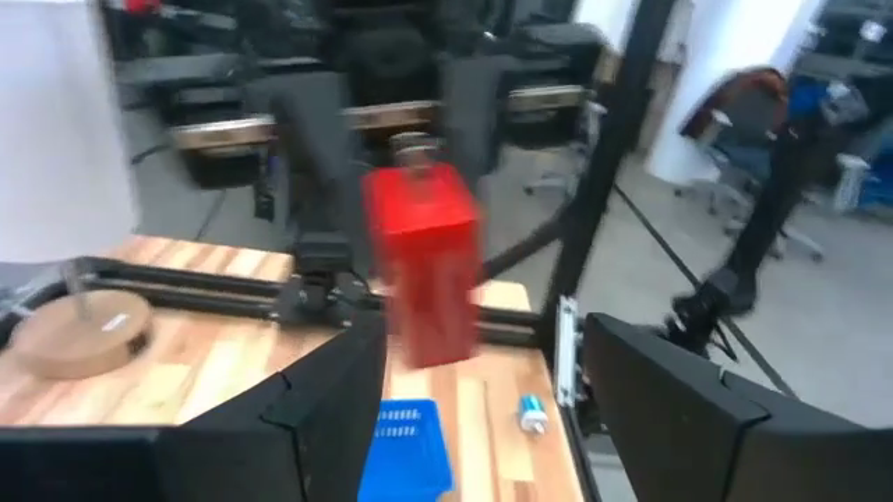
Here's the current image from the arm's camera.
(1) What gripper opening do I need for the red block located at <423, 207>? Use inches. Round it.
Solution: 1in.
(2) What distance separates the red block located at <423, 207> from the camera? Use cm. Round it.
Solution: 13cm.
